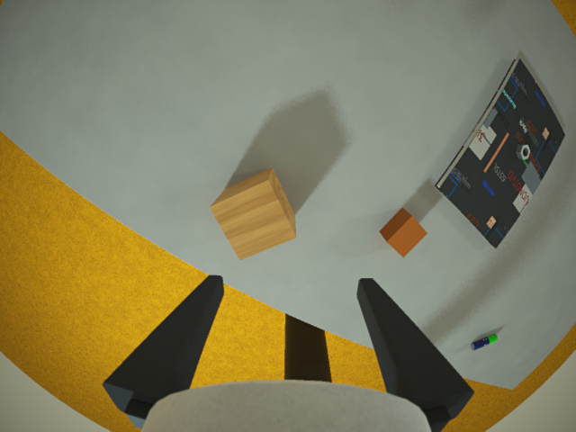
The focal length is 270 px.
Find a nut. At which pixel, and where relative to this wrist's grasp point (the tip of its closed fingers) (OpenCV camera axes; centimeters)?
(522,153), offset (25.9, -10.5, 8.5)

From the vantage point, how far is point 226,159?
245 millimetres

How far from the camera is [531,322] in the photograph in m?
0.338

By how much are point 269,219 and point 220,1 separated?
0.207m

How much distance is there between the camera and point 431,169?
246 millimetres

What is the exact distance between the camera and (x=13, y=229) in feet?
4.136

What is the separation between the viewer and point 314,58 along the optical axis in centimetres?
21.2

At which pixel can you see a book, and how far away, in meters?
(494,159), 0.229 meters

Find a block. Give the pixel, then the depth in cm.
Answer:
(255, 214), 20.9 cm

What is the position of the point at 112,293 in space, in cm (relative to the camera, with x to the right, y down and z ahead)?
(-109.8, 48.6, 140.1)

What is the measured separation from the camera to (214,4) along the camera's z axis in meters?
0.191

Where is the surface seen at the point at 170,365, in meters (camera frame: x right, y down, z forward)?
(-0.036, 0.046, 0.070)

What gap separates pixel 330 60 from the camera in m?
0.212

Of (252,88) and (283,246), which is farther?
(283,246)

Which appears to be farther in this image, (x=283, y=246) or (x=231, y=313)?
(x=231, y=313)

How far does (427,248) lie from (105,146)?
370 millimetres

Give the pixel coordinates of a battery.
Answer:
[483,342]

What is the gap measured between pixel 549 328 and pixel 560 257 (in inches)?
8.36

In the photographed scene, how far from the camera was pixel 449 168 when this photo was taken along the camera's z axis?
243 mm

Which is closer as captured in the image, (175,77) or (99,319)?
(175,77)

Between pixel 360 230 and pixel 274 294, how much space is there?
118mm
